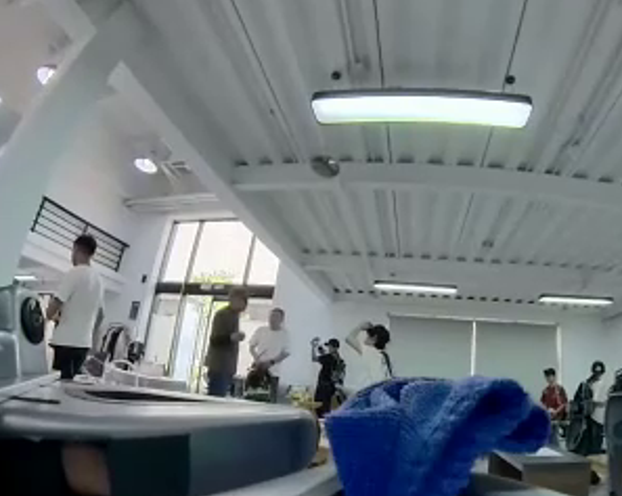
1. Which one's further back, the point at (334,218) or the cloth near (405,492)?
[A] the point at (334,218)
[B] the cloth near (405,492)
[A] the point at (334,218)
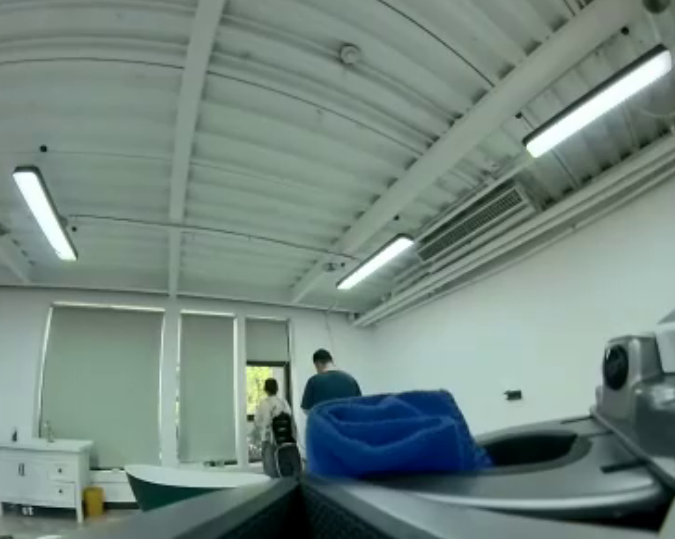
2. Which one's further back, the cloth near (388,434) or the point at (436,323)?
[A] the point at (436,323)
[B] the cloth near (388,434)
[A] the point at (436,323)
